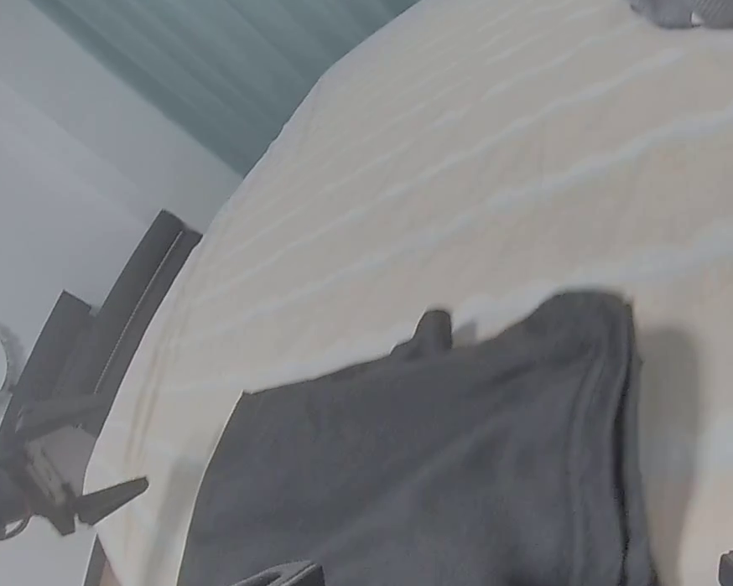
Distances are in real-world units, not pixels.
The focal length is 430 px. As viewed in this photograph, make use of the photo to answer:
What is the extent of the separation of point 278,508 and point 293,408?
62 mm

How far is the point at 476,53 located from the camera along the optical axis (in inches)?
17.65

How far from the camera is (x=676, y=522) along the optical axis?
0.09 meters

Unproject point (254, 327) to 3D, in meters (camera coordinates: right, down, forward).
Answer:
(-0.110, 0.032, 0.438)

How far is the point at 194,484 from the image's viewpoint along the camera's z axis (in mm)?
365

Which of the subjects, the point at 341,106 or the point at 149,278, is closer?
the point at 341,106

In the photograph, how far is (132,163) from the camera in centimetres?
234.5

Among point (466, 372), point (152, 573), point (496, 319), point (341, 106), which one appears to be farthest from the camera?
point (341, 106)

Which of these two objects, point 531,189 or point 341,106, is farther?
point 341,106

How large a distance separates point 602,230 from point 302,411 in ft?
0.61

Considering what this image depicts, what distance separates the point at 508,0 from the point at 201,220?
90.96 inches

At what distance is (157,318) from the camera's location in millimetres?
998

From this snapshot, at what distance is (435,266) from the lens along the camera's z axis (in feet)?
0.83

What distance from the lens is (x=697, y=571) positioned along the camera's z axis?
0.08 meters

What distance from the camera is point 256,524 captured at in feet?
0.72

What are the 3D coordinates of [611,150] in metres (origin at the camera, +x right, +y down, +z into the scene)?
(0.120, -0.077, 0.195)

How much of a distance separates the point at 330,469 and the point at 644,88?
26.5 centimetres

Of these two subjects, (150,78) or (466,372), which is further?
(150,78)

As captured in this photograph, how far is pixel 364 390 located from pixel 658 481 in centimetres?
14.0

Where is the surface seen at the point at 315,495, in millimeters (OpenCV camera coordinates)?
(-27, 93, 195)

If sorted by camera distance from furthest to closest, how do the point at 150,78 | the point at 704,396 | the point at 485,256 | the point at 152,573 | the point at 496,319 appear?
1. the point at 150,78
2. the point at 152,573
3. the point at 485,256
4. the point at 496,319
5. the point at 704,396

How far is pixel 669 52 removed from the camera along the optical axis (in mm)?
206

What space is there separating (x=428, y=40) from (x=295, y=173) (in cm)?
30.2
